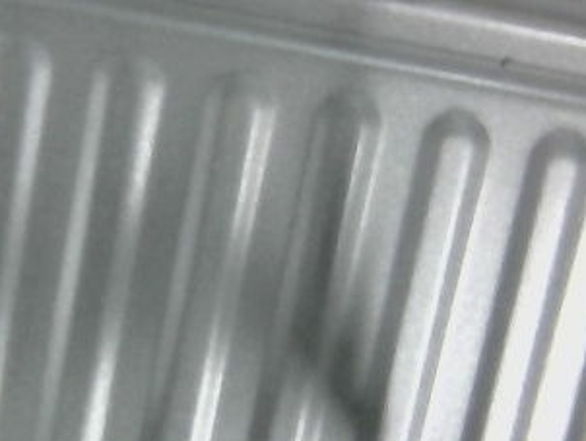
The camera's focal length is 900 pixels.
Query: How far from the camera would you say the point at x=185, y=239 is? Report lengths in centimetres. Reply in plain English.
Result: The distance from the camera to the point at x=185, y=239 is 16.4 centimetres.
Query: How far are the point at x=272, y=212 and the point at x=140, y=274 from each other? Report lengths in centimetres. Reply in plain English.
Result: From the point at x=272, y=212 to the point at x=140, y=274 it is 2.7 centimetres.
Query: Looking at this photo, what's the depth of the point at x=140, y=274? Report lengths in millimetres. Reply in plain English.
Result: In this image, the depth of the point at x=140, y=274 is roughly 164 millimetres.
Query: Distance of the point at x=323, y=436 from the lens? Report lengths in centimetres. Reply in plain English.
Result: The depth of the point at x=323, y=436 is 17.5 centimetres.
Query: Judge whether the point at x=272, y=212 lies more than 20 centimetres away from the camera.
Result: No.
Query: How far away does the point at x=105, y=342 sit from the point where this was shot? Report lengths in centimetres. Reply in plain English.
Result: The depth of the point at x=105, y=342 is 16.5 centimetres.
